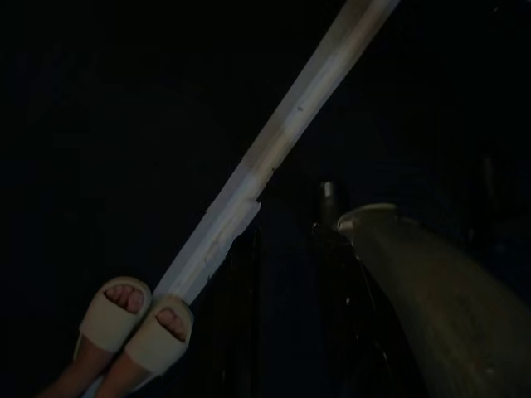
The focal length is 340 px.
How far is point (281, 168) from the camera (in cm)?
64.1
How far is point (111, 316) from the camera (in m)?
0.659
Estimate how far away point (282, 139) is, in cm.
63.3
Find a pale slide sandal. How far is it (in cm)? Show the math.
Pixel: (108, 323)
Opposite edges: (88, 308), (130, 333)
Size in pixels = sqrt((130 - 88)^2 + (333 - 308)^2) = 49 px
True size: about 9.7 cm
Distance from the camera = focal length * true size / size in pixels = 340 * 9.7 / 49 = 67.3 cm
